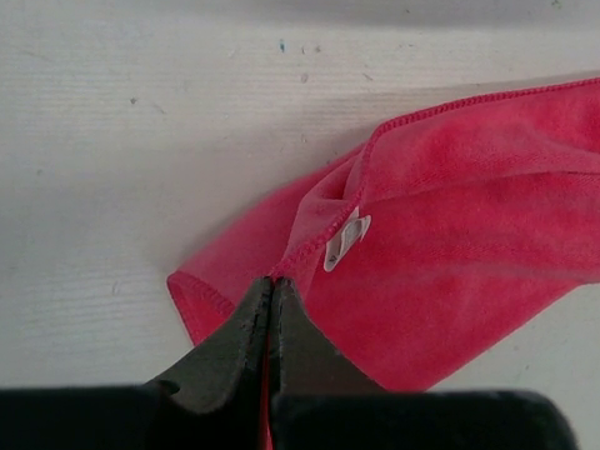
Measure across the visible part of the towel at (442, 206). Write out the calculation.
Physical size: about 14.0 cm
Opposite edges: (404, 117), (499, 338)
Size in pixels = sqrt((499 - 404)^2 + (338 - 117)^2) = 241 px
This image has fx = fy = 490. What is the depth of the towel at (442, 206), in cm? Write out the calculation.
Distance from the camera = focal length * physical size / size in pixels = 490 * 14.0 / 241 = 28.5 cm
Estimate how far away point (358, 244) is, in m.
0.26
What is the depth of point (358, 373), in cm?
7.9
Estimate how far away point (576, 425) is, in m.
0.31
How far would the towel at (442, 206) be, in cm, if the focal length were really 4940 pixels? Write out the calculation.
Distance from the camera = focal length * physical size / size in pixels = 4940 * 14.0 / 241 = 287.0 cm
